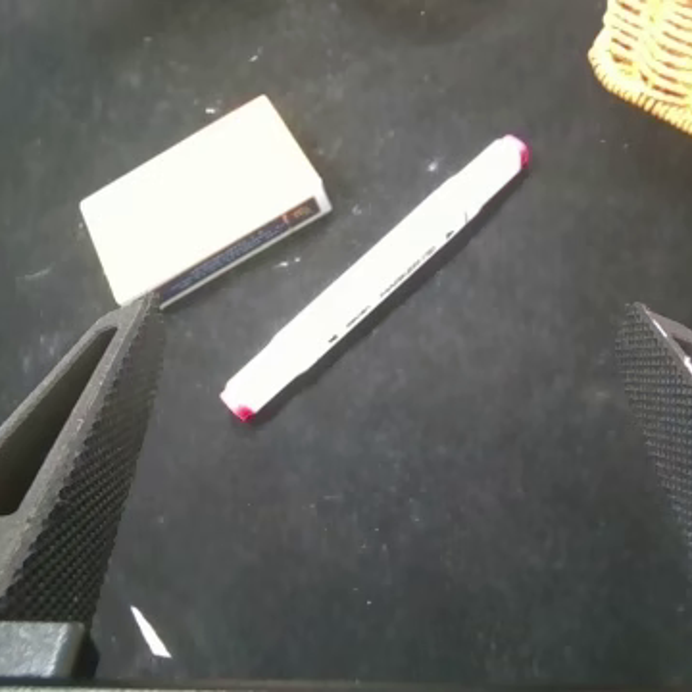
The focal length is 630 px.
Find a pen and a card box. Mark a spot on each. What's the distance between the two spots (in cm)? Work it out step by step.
Pen: at (377, 279), depth ~ 23.2 cm
Card box: at (204, 202), depth ~ 25.9 cm
Gap across the image ~ 7.9 cm
Depth gap = 25.9 - 23.2 = 2.7 cm
Total distance = sqrt(gap across the image**2 + depth gap**2) = sqrt(7.9**2 + 2.7**2) = 8.3 cm
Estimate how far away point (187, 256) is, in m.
0.25
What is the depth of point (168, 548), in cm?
22.3
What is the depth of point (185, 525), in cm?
22.4
